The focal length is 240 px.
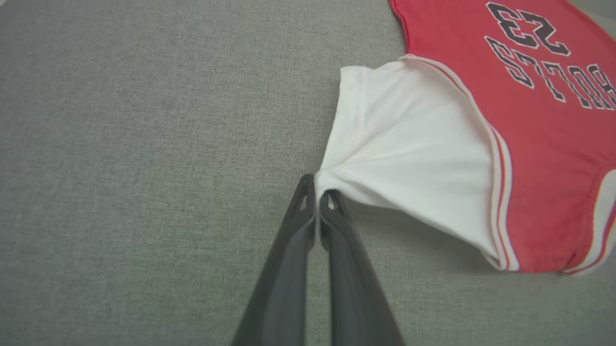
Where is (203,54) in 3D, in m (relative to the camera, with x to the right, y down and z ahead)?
(-0.076, -0.082, 0.170)

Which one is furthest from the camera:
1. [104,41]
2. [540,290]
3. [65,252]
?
[104,41]

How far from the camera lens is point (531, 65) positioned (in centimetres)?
21.1

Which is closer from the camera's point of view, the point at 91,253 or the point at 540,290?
the point at 91,253

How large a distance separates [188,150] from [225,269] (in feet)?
0.238

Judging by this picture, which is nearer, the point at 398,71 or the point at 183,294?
the point at 183,294

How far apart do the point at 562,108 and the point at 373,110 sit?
18.1cm

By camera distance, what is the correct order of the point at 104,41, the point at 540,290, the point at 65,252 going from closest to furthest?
the point at 65,252 → the point at 540,290 → the point at 104,41

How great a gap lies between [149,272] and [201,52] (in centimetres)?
14.8

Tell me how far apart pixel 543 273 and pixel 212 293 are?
0.202 meters

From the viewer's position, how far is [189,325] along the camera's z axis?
0.114 m

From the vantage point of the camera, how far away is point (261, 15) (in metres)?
0.195

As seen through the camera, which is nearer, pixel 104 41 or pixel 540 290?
pixel 540 290

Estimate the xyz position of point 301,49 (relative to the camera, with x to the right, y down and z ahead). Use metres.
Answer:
(-0.005, -0.091, 0.183)

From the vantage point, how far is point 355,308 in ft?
0.185

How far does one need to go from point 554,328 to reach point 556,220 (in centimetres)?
6.9

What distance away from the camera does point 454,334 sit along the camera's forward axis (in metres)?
0.127

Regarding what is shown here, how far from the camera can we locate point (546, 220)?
15.0 cm

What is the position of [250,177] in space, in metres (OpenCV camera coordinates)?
(-0.034, 0.007, 0.140)

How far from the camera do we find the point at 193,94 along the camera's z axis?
155mm

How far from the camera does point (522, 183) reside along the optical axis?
0.489 ft

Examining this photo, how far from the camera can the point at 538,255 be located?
14.2cm

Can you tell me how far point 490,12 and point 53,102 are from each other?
39.3 centimetres
